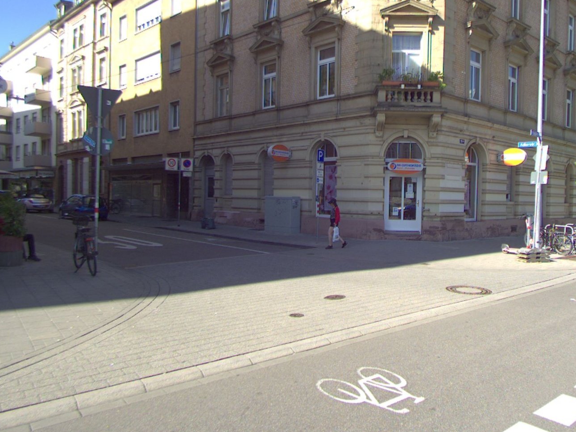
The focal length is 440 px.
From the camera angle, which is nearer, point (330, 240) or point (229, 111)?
point (330, 240)

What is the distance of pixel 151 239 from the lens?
16193mm

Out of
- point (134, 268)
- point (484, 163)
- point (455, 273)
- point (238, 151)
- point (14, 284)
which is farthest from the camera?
point (238, 151)

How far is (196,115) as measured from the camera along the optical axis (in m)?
24.3

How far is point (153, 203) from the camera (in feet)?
91.1

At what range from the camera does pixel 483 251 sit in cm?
1296

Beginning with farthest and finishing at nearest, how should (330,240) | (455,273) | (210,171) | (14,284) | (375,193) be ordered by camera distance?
1. (210,171)
2. (375,193)
3. (330,240)
4. (455,273)
5. (14,284)

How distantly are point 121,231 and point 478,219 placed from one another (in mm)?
14561

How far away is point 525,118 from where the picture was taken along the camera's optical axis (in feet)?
62.0

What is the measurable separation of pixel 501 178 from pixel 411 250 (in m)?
7.64

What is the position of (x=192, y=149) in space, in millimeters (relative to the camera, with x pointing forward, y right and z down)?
(24555, -5126, -3507)

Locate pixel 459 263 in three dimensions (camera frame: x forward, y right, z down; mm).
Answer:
(10587, 4226, 1136)

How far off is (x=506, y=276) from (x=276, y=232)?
10.8m

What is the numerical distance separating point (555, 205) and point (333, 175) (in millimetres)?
11792

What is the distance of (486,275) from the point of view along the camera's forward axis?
9017 millimetres

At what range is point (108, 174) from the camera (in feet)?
106

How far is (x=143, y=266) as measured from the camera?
34.1 ft

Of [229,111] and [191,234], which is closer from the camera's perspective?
[191,234]

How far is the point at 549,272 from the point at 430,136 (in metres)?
7.44

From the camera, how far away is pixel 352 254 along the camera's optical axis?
12.4m

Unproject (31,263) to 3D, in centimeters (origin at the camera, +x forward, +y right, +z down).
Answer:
(1011, -547, 96)

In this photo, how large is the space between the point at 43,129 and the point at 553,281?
4251cm

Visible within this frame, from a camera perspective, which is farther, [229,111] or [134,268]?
[229,111]
